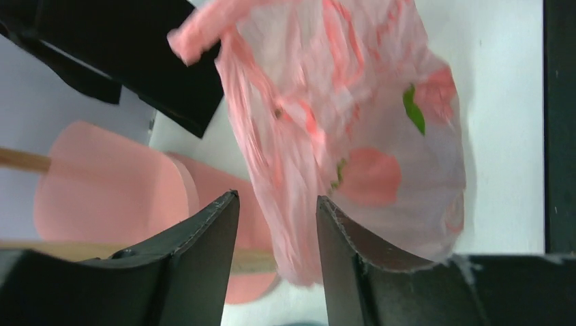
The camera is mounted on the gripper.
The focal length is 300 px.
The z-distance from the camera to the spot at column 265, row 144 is 0.196 m.
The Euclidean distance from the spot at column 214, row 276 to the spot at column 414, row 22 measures 0.248 m.
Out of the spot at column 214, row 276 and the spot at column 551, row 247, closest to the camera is the spot at column 214, row 276.
